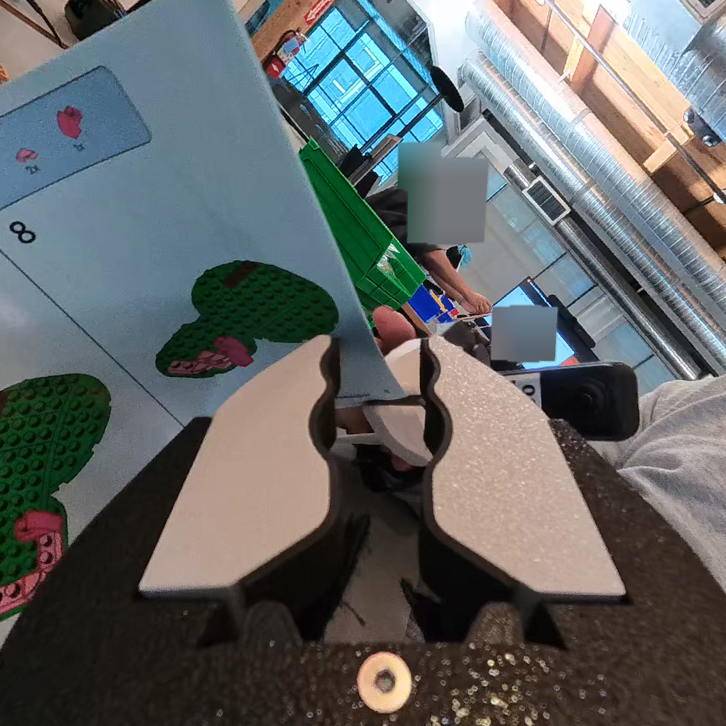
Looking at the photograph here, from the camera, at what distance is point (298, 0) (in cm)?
335.1

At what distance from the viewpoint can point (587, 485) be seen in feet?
0.252

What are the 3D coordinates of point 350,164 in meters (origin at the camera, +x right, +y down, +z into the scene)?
(-0.056, -0.953, 2.158)

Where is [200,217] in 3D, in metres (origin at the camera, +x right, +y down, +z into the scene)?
(-0.043, -0.039, 0.121)

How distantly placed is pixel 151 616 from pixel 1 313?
0.109 m

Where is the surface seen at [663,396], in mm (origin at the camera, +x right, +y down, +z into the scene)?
(255, 28, 366)

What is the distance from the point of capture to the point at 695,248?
4290mm

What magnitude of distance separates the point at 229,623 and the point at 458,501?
1.55 inches

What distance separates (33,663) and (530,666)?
59 millimetres

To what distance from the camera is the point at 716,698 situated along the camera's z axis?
4.9 centimetres

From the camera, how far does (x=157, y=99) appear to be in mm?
107

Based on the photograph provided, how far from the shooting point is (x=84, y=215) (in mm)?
118

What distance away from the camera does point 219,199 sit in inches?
4.66

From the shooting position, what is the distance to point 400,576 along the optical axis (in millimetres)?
278

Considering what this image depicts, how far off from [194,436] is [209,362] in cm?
6.2

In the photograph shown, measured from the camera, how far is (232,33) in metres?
0.100
